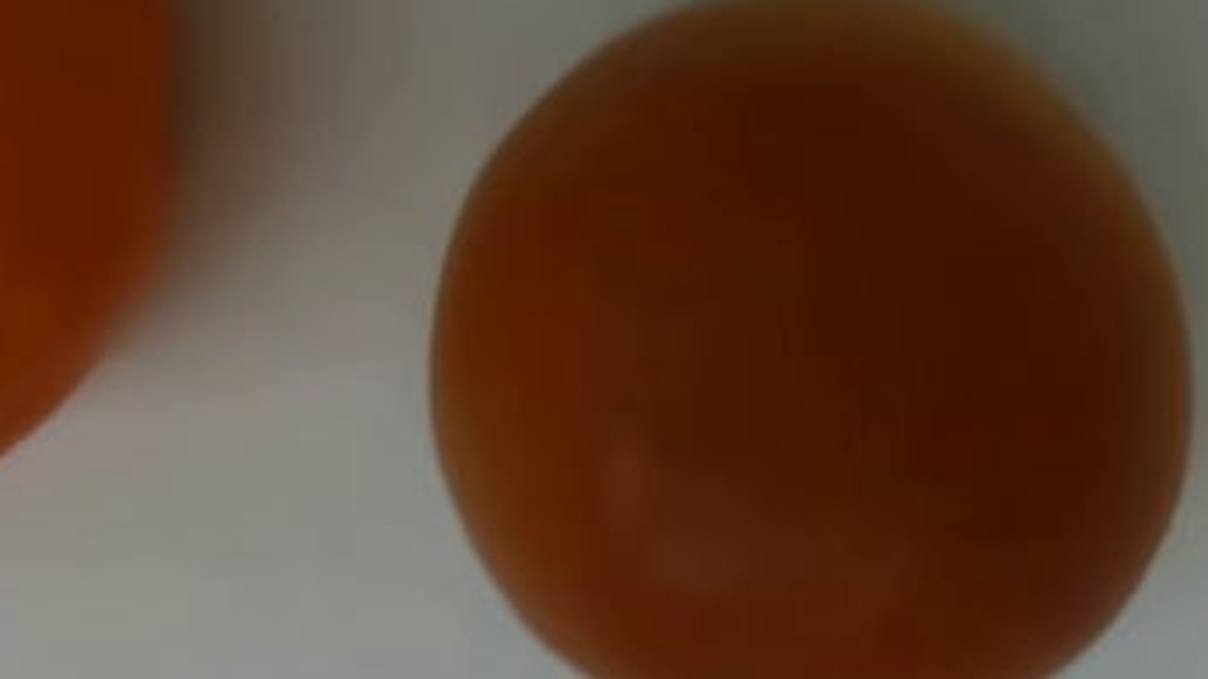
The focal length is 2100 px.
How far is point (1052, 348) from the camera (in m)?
0.168
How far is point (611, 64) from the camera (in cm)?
18.8
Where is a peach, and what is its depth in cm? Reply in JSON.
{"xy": [817, 365], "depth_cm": 16.3}
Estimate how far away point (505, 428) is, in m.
0.177
